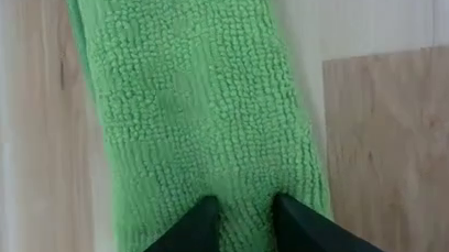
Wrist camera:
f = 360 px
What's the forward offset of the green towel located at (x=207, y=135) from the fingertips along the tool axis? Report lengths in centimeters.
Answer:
0.8 cm
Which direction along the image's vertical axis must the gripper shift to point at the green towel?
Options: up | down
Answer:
up
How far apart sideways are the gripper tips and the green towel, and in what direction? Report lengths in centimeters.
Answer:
1.2 cm to the left
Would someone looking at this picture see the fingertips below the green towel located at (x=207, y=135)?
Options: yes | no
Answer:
yes
